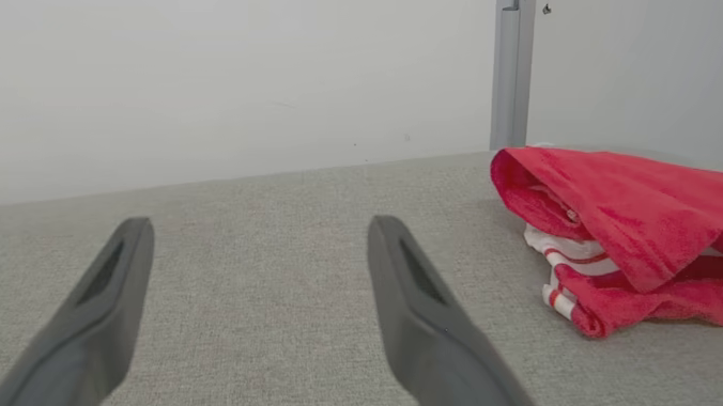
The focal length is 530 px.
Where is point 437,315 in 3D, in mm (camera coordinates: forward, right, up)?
(84, 11, -16)

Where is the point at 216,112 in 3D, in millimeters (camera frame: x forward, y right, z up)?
(634, -180, 112)

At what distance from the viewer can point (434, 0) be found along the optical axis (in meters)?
0.62

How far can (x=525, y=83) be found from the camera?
0.75m

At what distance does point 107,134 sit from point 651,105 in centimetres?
74.2

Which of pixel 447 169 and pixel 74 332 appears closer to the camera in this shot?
pixel 74 332

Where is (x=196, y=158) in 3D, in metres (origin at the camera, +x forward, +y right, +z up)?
(0.661, -0.215, 0.056)

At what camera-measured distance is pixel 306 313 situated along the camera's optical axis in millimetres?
312

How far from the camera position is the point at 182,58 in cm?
59.1

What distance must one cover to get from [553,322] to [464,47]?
42.2cm

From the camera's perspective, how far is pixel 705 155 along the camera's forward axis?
0.86 metres

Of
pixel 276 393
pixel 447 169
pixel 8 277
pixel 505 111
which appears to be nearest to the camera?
pixel 276 393

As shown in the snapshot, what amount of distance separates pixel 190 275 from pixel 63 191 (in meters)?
0.42

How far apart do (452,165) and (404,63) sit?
0.693 feet

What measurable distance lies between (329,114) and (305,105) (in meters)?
0.03

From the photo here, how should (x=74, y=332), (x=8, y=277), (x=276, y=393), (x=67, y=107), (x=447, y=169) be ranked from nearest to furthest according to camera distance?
(x=74, y=332) → (x=276, y=393) → (x=8, y=277) → (x=447, y=169) → (x=67, y=107)

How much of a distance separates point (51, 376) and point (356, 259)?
288 mm

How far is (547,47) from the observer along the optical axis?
73.7 centimetres

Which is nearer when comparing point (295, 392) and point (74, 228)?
point (295, 392)

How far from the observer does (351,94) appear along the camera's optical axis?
65.6cm

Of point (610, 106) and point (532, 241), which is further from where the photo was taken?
point (610, 106)

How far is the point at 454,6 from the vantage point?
24.58 inches

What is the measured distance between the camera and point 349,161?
70.0 centimetres
